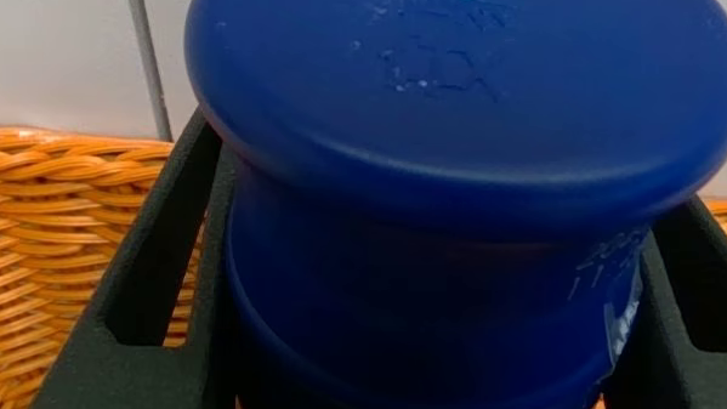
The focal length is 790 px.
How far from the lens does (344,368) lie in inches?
2.90

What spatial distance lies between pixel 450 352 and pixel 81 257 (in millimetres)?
172

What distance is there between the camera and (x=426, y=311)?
0.066 metres

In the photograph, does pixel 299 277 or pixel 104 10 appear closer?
pixel 299 277

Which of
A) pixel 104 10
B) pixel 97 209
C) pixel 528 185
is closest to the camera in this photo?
pixel 528 185

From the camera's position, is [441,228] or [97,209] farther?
[97,209]

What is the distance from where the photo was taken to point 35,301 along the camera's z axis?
0.225 meters

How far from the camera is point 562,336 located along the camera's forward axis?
0.071 m

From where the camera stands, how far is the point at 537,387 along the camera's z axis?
75mm

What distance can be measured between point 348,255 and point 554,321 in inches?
0.75

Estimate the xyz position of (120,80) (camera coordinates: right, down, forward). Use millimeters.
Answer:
(-61, -31, 195)

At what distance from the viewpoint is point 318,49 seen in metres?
0.064

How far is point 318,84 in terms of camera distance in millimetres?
61

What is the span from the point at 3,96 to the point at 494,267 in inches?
7.13

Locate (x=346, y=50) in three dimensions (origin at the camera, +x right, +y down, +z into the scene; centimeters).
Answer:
(-0.1, -1.3, 6.4)

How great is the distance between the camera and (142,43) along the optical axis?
0.184 meters

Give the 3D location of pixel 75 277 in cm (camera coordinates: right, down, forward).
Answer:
(-8.1, 2.0, 22.1)

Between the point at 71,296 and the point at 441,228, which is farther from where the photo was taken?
the point at 71,296

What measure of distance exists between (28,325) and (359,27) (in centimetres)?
19.5

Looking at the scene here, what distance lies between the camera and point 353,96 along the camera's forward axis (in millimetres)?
60

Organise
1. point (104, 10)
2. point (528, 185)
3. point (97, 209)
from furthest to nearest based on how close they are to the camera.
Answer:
1. point (97, 209)
2. point (104, 10)
3. point (528, 185)

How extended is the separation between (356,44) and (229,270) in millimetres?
29

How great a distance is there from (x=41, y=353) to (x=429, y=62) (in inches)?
8.10
